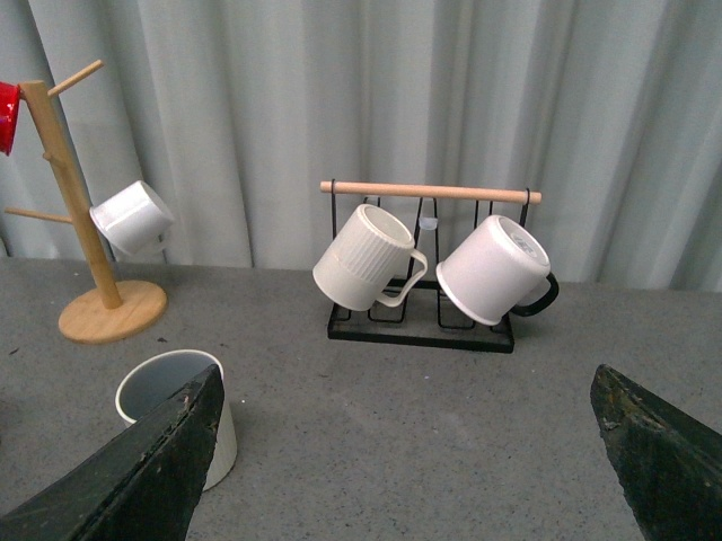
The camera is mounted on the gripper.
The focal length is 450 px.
The point at 408,206 vs the point at 396,466: is the first one nearer the camera?
no
The point at 298,28 is how far from the camera, in meters?
0.516 meters
i need the depth for the point at 680,415
Measure in meters.
0.080 meters
How far from the point at 378,62 is the point at 248,103, in meters?
0.176 meters
Find the depth of the point at 378,62. Measure in meters.
0.568 meters
So how far is the point at 396,466 from the point at 408,206, in meters?
0.297 meters
Where along the depth axis is the point at 248,103, counting from the camera, in meters?
0.588 meters
